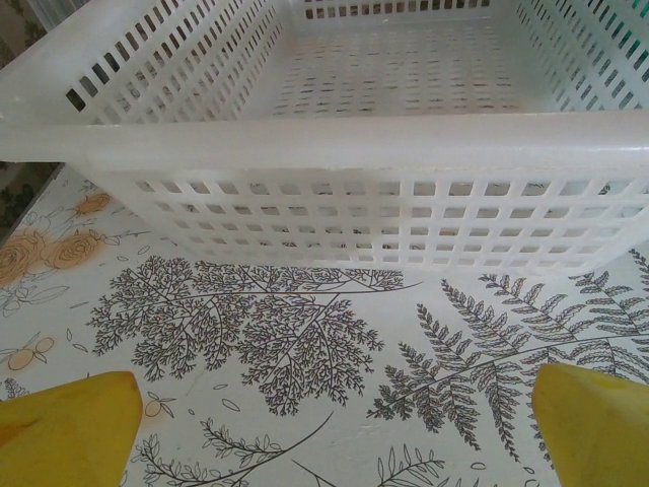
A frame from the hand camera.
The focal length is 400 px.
the white basket at (325, 142) in-plane gripper correction (cm) ... left by 0.3, then up by 5.3
fingertips to the white basket at (325, 142) along approach axis (cm) ... 2.1
